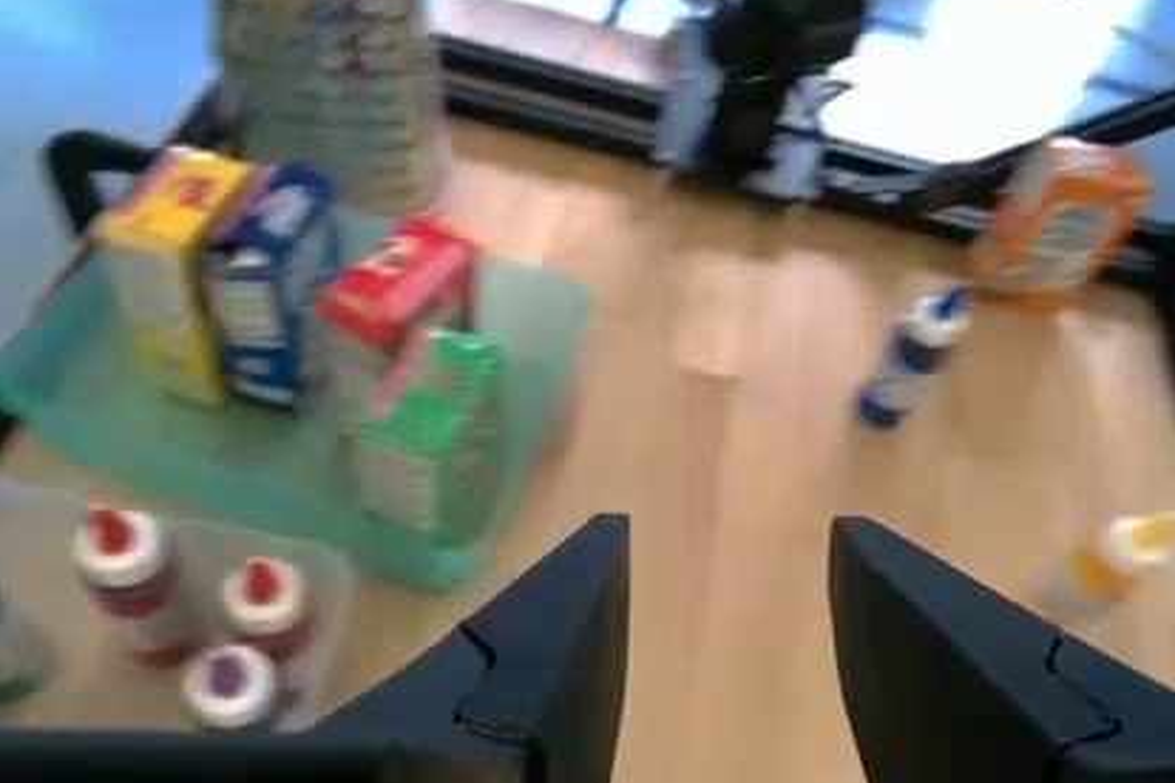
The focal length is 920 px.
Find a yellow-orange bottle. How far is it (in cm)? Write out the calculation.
Pixel: (1077, 197)
Opposite edges: (1005, 296), (1112, 149)
Span in pixels = sqrt((1112 - 1005)**2 + (296 - 149)**2) = 182 px
True span ~ 12.2 cm
Depth = focal length * true span / span in pixels = 920 * 12.2 / 182 = 61.7 cm
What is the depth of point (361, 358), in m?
0.434
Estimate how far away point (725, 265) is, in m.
0.662
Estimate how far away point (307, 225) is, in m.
0.448
